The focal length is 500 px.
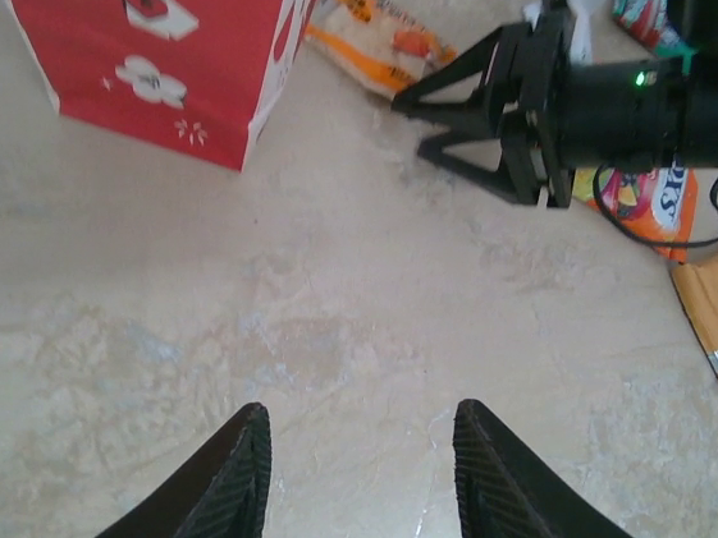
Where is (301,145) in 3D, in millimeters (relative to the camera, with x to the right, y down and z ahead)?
(-38, -82, 327)

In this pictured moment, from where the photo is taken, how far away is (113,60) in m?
0.224

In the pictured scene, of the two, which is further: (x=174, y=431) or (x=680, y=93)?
(x=174, y=431)

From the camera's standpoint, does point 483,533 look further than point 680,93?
No

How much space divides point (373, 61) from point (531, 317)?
21.2cm

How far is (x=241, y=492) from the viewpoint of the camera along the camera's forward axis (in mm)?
81

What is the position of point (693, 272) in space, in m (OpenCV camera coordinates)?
(0.265, 0.003, 0.394)

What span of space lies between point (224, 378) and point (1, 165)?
16.8 cm

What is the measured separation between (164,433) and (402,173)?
0.220m

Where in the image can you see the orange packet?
(380,44)

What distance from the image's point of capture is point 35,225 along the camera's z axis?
0.264m

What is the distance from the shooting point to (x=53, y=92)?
268mm

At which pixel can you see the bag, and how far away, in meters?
(170, 40), 0.203 meters

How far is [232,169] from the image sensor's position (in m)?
0.306

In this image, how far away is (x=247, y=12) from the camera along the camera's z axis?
17.9cm

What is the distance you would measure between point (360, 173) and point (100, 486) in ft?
0.766

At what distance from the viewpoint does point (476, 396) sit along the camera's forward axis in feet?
1.071

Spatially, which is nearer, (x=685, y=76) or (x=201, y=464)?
(x=201, y=464)

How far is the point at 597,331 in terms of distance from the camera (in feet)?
1.216
